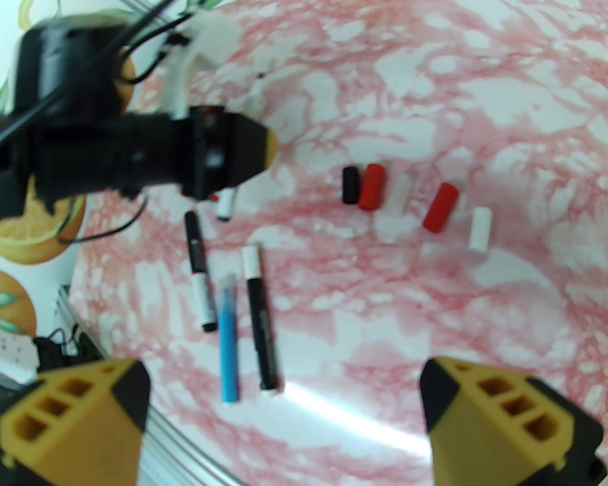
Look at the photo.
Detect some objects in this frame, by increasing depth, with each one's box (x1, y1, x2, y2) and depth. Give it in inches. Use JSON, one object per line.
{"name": "white cap", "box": [469, 206, 493, 253], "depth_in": 7.7}
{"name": "red cap", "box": [422, 182, 459, 234], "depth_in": 8.4}
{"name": "white cap", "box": [383, 173, 413, 217], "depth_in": 9.7}
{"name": "red cap", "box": [358, 163, 387, 211], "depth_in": 9.8}
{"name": "black cap", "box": [342, 166, 361, 205], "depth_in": 10.4}
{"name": "black marker", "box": [242, 246, 278, 394], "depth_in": 10.7}
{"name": "blue pen", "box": [218, 274, 239, 403], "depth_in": 11.8}
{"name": "white cap", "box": [242, 245, 262, 280], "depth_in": 11.8}
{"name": "black marker", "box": [184, 211, 218, 333], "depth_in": 12.5}

